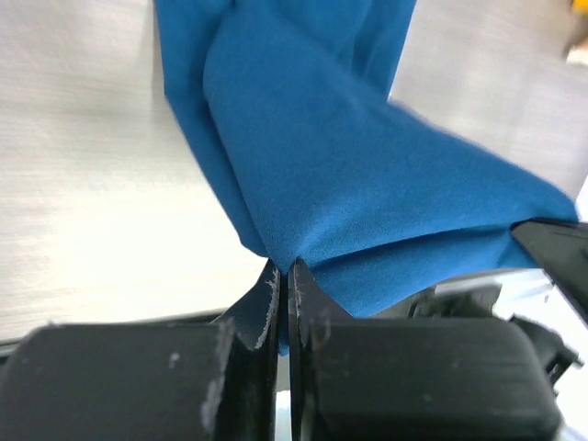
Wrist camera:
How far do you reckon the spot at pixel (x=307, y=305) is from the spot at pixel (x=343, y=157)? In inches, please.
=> 3.8 in.
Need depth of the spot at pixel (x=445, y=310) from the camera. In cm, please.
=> 50.9 cm.
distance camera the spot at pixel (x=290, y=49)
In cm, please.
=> 22.3 cm.
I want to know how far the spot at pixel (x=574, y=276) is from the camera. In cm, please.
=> 20.3 cm.
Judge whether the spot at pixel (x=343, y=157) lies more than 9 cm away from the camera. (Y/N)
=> Y.
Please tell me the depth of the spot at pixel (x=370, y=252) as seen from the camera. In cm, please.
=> 17.0 cm.
